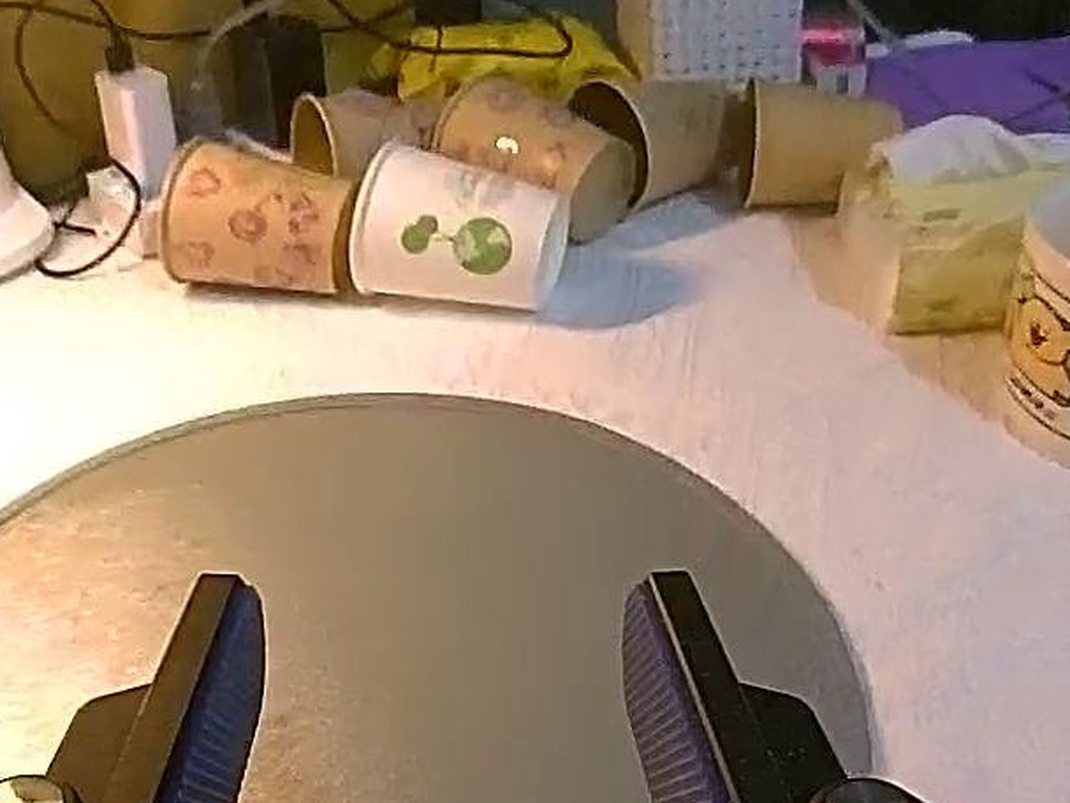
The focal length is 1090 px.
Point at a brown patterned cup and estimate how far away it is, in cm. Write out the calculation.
Position in the image: (256, 240)
Opposite edges: (161, 210), (345, 229)
Size in pixels = sqrt((345 - 161)^2 + (229 - 210)^2) = 185 px
Real size ≈ 8.6 cm
Distance from the camera = focal length * real size / size in pixels = 1090 * 8.6 / 185 = 50.7 cm
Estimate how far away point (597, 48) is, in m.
0.611
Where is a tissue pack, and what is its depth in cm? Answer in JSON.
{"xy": [960, 222], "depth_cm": 42.1}
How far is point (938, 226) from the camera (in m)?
0.422
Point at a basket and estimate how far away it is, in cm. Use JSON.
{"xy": [708, 6], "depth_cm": 57.2}
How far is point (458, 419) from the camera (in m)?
0.416
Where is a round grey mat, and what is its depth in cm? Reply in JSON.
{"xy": [352, 751], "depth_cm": 28.3}
